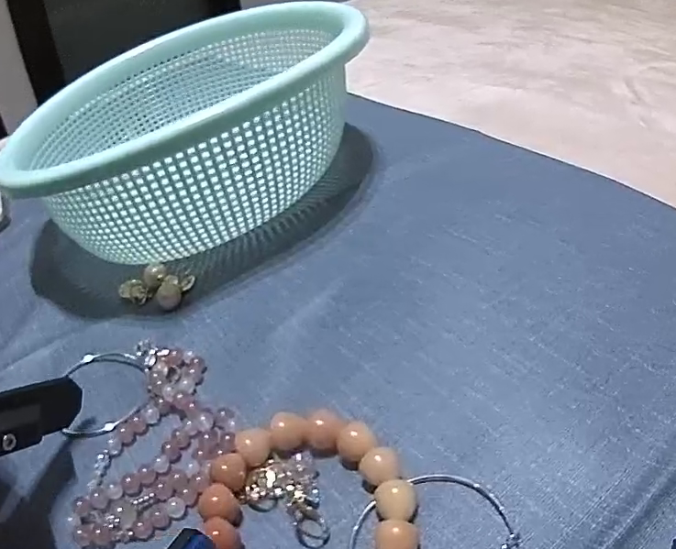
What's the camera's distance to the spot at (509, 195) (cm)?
Roughly 25.9 centimetres from the viewpoint.
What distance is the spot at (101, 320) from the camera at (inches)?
Close to 9.6 inches.
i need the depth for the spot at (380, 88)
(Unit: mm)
The camera is 410 millimetres from the spot at (380, 88).
